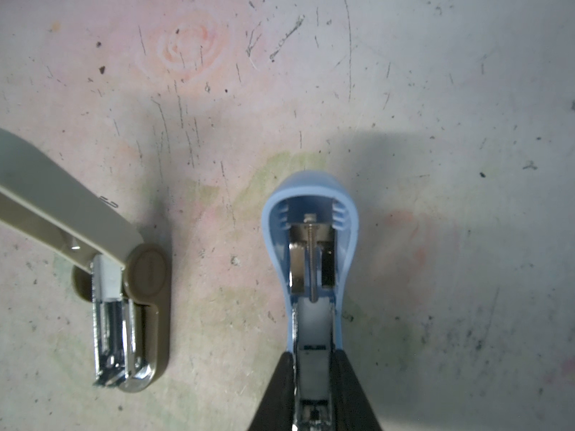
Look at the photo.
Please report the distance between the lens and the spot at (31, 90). 0.162 metres
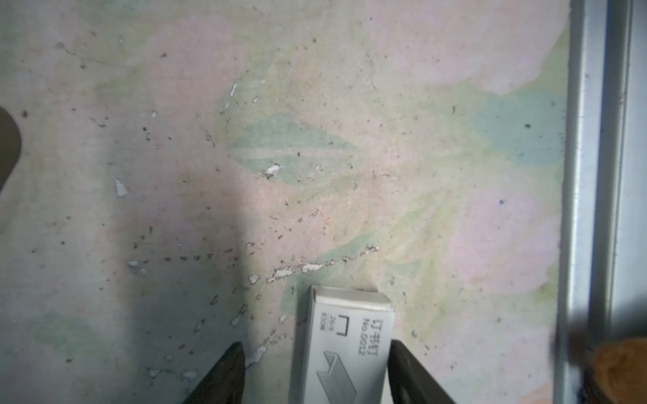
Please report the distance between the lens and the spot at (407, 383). 0.073 metres
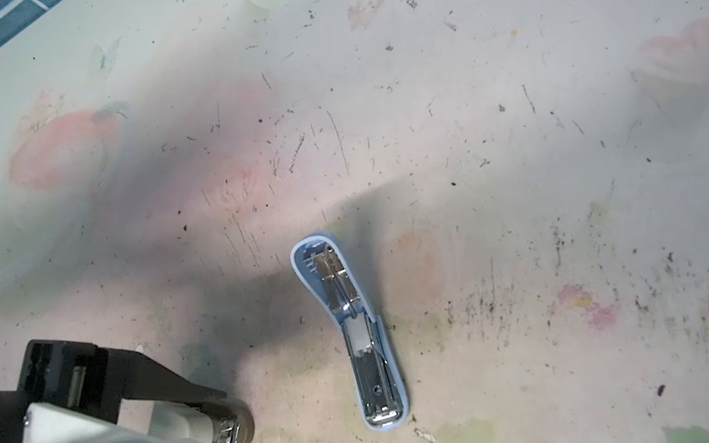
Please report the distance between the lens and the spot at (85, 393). 0.182 metres
